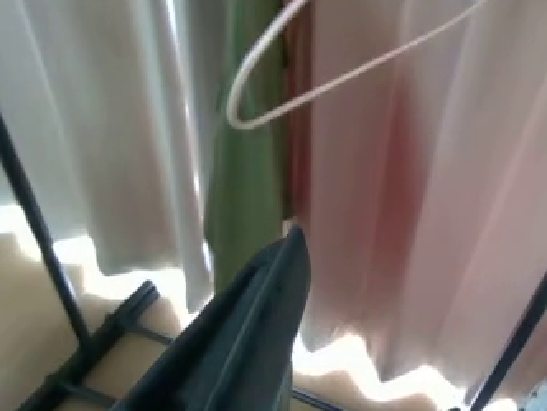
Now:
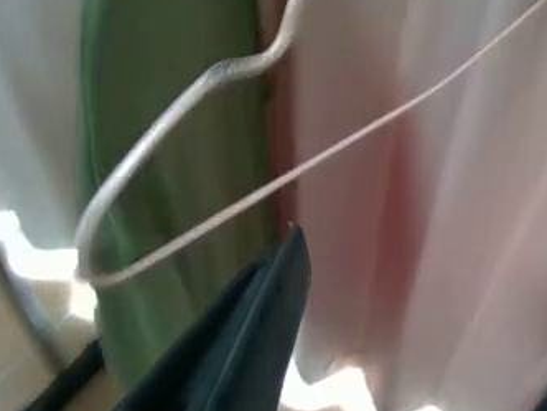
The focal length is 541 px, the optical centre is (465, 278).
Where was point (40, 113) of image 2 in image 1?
[75, 95]
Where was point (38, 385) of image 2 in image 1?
[63, 355]
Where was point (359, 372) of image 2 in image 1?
[360, 339]
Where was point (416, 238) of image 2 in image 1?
[415, 195]
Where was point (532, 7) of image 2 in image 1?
out of view
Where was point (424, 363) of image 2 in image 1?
[422, 321]
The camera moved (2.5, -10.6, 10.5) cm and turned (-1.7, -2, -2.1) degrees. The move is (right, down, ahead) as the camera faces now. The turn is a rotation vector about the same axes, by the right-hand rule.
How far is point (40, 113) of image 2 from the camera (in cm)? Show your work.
Same point in image 1: (75, 95)
Lens distortion: small
Without the rotation = (75, 95) rotated by (1.7, 2, 2.1) degrees = (106, 68)
Disparity in x = 106 - 40 = 66 px
Pixels from centre = 106 - 465 = -359 px
Depth = (focal length * move right - pixels from centre * move ahead) / disparity = (541 * 2.5 - (-359) * 10.5) / 66 = (1352.5 - (-3769.5)) / 66 = 5122 / 66 = 77.6 cm
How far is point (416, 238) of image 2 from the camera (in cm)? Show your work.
Same point in image 1: (415, 195)
Lens distortion: small
Without the rotation = (415, 195) rotated by (1.7, 2, 2.1) degrees = (437, 177)
Disparity in y = 177 - 238 = -61 px
Pixels from centre = 177 - 278 = -101 px
Depth = (focal length * move down - pixels from centre * move ahead) / disparity = (541 * (-10.6) - (-101) * 10.5) / (-61) = (-5734.6 - (-1060.5)) / (-61) = -4674.1 / (-61) = 76.6 cm
